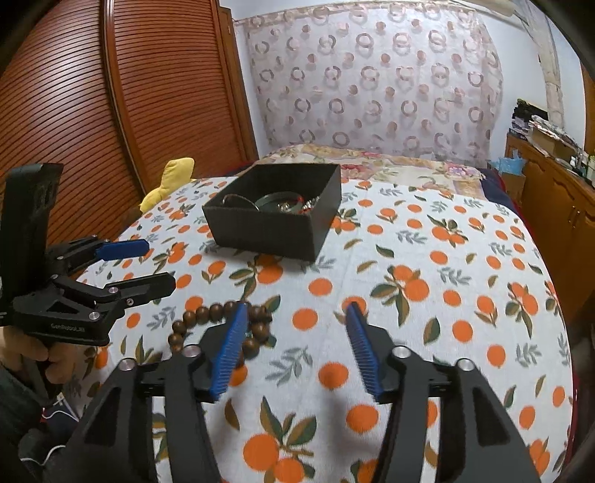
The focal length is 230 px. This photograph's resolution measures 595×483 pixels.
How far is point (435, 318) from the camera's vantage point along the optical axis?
15.8 cm

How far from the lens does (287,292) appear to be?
0.206 meters

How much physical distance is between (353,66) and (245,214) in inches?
79.96

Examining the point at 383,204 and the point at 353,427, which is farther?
the point at 383,204

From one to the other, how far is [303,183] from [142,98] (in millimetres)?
889

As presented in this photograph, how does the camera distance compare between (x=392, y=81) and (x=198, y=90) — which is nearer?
(x=198, y=90)

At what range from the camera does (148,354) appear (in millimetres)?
164

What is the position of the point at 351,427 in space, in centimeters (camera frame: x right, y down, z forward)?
(3.5, 11.1, 10.9)

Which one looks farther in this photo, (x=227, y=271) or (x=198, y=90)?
(x=198, y=90)

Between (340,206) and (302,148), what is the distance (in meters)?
1.227

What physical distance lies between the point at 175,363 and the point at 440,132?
219.6cm

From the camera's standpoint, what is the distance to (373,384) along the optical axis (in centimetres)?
6.6

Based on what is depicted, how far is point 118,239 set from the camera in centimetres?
34.5

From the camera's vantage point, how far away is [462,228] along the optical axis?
23.4 centimetres

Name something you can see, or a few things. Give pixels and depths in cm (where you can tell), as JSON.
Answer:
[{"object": "slatted wooden door", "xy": [112, 112]}, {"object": "brown wooden bead bracelet", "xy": [219, 323]}, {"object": "black open box", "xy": [273, 227], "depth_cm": 21.6}]

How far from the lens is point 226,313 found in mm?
185

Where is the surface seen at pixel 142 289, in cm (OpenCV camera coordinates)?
(-10.2, 2.6, 12.5)

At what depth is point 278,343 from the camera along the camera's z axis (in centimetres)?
16.6
